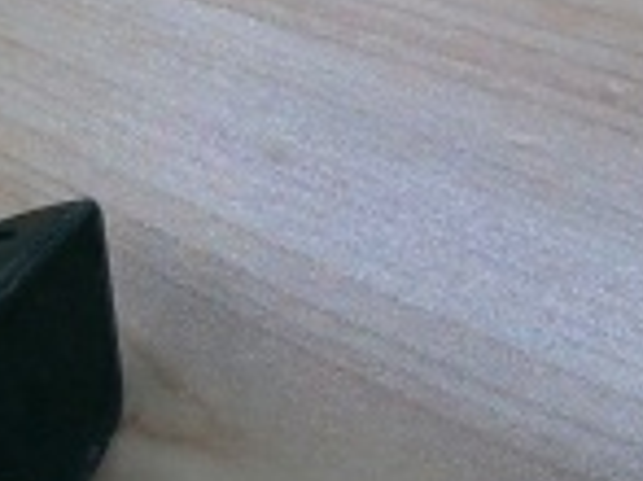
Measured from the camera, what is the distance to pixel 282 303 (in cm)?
10.6

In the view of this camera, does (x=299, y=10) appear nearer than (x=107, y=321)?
No

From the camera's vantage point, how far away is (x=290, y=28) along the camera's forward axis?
4.80 inches

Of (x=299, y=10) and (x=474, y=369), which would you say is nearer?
(x=474, y=369)

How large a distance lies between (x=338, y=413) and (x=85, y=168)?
43 mm

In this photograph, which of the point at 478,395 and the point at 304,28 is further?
the point at 304,28

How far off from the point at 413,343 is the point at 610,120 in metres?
0.037

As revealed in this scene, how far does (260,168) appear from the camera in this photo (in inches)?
4.47

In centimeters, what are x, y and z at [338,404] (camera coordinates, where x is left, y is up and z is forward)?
(-0.2, -1.7, 10.0)

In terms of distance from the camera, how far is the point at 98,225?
0.090 meters

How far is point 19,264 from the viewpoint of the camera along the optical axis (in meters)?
0.079

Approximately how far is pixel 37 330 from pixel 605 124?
2.69 inches

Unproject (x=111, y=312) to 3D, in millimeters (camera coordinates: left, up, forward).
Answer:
(20, -7, 93)

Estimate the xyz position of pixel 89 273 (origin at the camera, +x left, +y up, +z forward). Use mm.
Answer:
(20, -3, 88)

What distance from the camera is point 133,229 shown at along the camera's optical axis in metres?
0.112

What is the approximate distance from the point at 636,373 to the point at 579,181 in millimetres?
24

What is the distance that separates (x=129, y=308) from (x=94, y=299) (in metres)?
0.019

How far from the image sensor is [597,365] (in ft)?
0.323

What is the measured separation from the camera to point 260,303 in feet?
0.348

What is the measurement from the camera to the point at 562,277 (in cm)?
10.3
